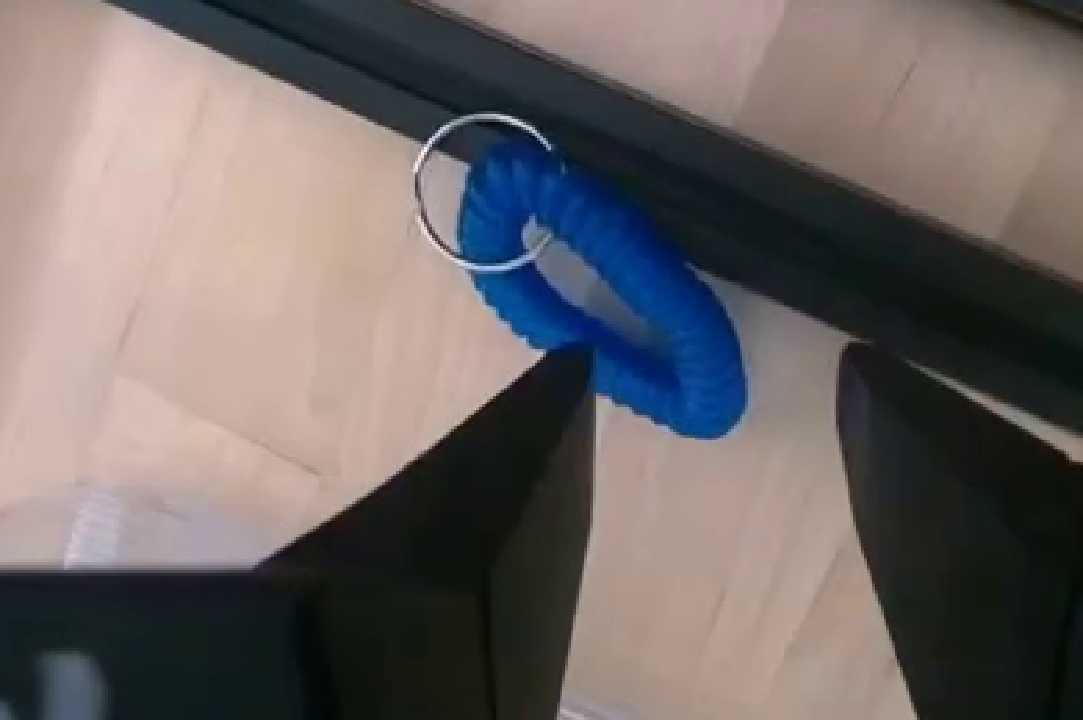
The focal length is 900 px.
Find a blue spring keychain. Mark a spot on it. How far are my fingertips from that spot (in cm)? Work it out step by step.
Where the fingertips would meet: pixel (739, 383), depth ≈ 10.9 cm
Blue spring keychain: pixel (685, 389), depth ≈ 14.4 cm
Ahead = object depth - fingertip depth = 14.4 - 10.9 = 3.5 cm
Right of the fingertips ≈ -0.5 cm
Down from the fingertips ≈ 0.7 cm
Distance = √(ahead² + right² + down²) = √(3.5² + (-0.5)² + 0.7²) = 3.6 cm
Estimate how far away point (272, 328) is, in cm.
16.8
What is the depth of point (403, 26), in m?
0.14
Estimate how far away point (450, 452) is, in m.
0.07
